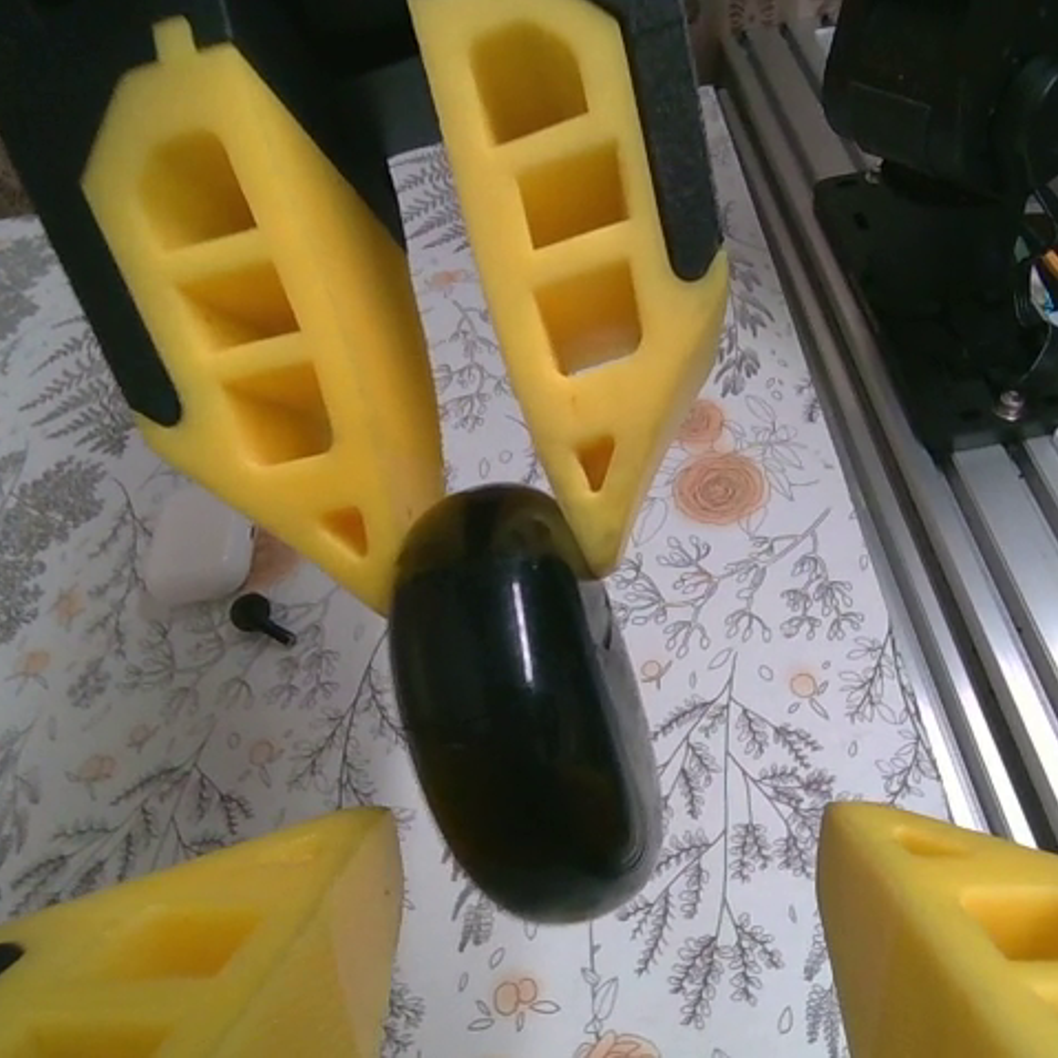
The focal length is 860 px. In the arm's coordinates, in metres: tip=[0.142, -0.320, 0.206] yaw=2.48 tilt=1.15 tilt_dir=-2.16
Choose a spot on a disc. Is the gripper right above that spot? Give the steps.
Disc: at (522, 705)
Spot straight below the gripper: (609, 844)
Gap right in the picture ≈ -0.005 m
Gap up in the picture ≈ 0.006 m
Picture right, in the arm's axes = (cos(yaw), sin(yaw)) = (cos(2.48), sin(2.48)) = (-0.789, 0.614)
Picture up, in the arm's axes = (-sin(yaw), cos(yaw)) = (-0.614, -0.789)
Move = gap right × picture right + gap up × picture up = -0.005 × (-0.789, 0.614) + 0.006 × (-0.614, -0.789) = (0.000, -0.008) m
Goal = tip + move = (0.142, -0.320) + (0.000, -0.008) = (0.142, -0.328) m
Distance to move = √(0.000² + (-0.008)²) = 0.008 m
Lined up (within 0.02 m)? 0.008 < 0.02, so yes
